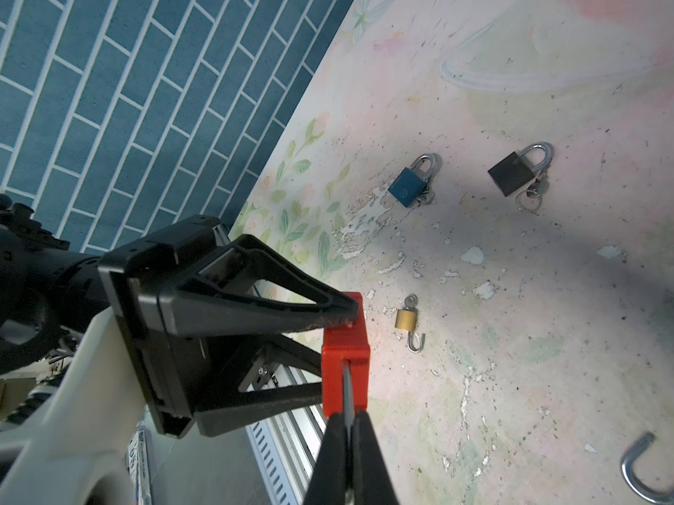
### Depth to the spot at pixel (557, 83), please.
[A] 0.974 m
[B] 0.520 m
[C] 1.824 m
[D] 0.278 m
D

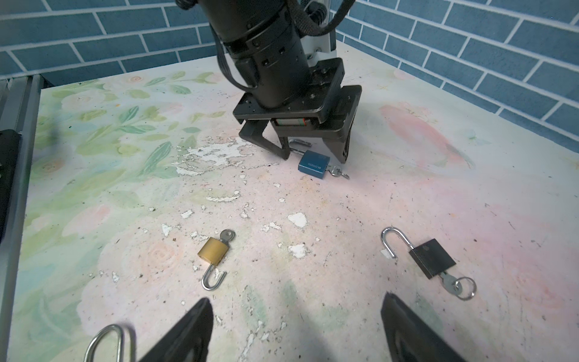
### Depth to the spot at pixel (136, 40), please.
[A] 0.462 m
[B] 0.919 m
A

